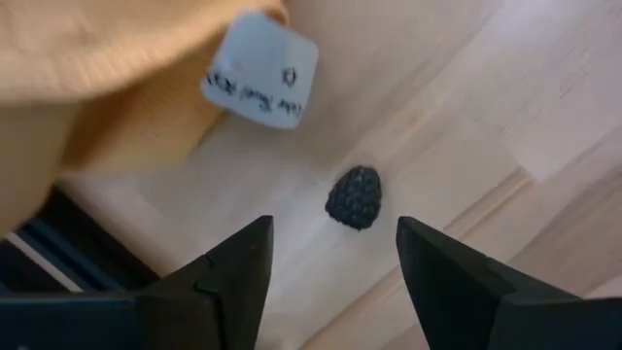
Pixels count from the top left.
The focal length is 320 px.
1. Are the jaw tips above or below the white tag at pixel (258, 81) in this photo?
below
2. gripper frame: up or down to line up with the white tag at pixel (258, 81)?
up
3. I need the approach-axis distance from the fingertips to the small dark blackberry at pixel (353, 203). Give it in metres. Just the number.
0.023
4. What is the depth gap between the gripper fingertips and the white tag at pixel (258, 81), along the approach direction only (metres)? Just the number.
0.018
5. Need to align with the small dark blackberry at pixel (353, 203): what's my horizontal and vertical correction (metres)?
right: 0.006, up: 0.001
